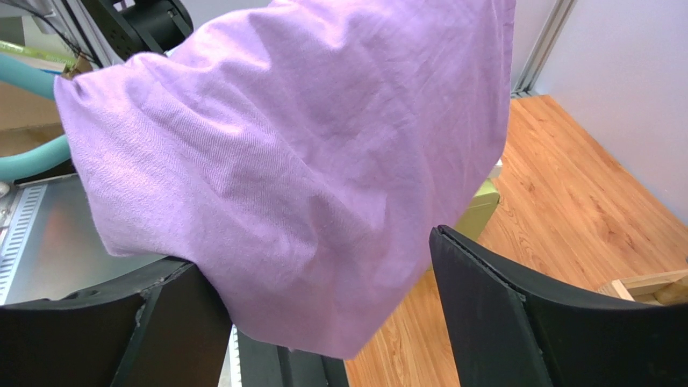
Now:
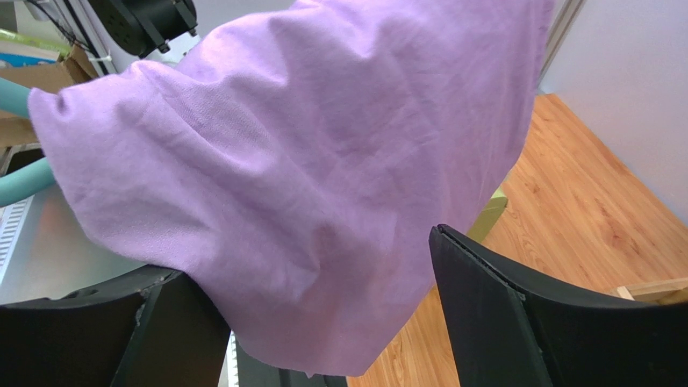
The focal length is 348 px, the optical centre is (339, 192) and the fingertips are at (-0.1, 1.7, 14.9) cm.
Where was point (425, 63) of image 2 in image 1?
[394, 52]
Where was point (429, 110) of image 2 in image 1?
[402, 96]
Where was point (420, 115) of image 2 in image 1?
[394, 100]
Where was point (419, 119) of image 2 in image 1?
[394, 104]
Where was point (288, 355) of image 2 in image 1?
[289, 333]
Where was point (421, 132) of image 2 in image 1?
[398, 116]
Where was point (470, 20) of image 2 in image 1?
[432, 14]
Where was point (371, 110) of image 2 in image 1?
[347, 95]
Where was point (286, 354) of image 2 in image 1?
[286, 332]
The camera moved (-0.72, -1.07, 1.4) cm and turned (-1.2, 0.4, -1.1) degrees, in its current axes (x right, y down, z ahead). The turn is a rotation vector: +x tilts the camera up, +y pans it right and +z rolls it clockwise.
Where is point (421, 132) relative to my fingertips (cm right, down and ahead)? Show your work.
In image 1: (398, 116)
Lens distortion: small
Corrected for the turn = (398, 116) rotated by (1.2, -0.4, 1.1) degrees = (397, 110)
Shift in x = 397 − 421 = -24 px
Pixels from centre = 397 − 339 = 58 px
Depth = (focal length × move right − pixels from centre × move ahead) / shift = (348 × (-0.72) − 58 × 1.4) / (-24) = (-250.56 − 81.2) / (-24) = -331.76 / (-24) = 13.8 cm
Right of the camera = (x − centre x) × depth / focal length = (421 − 339) × 13.8 / 348 = 3.3 cm
Down from the camera = (y − centre y) × depth / focal length = (132 − 192) × 13.8 / 348 = -2.4 cm
Offset = (right, down, depth) − fingertips = (3.3, -2.4, 13.8) − (-0.1, 1.7, 14.9) = (3.4, -4.1, -1.1) cm
Between the fingers? no
